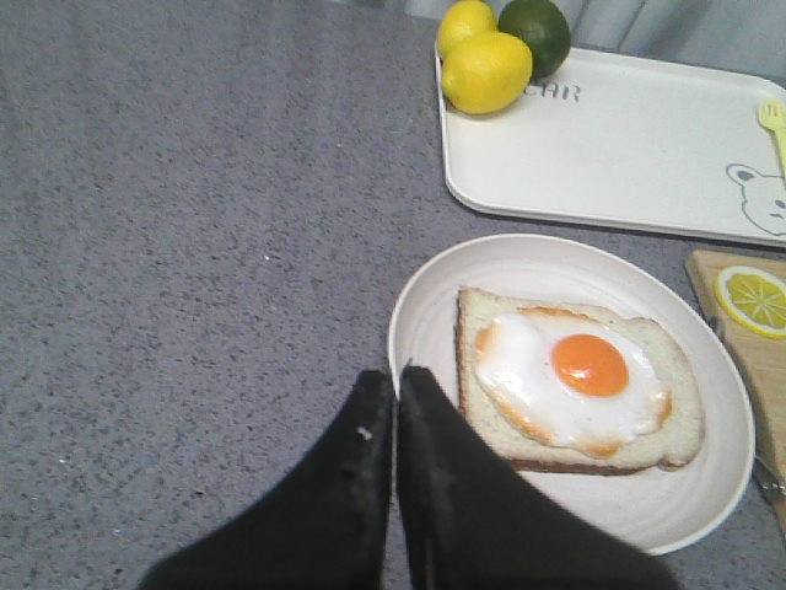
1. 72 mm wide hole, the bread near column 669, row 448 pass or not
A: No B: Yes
A
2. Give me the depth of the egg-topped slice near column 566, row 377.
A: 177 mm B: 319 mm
B
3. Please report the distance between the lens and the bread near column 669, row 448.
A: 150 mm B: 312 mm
B
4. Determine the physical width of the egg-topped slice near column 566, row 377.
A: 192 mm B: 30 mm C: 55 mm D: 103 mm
D
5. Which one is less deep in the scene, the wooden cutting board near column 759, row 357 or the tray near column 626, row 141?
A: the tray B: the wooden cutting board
B
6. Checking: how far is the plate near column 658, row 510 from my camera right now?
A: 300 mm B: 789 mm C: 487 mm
A
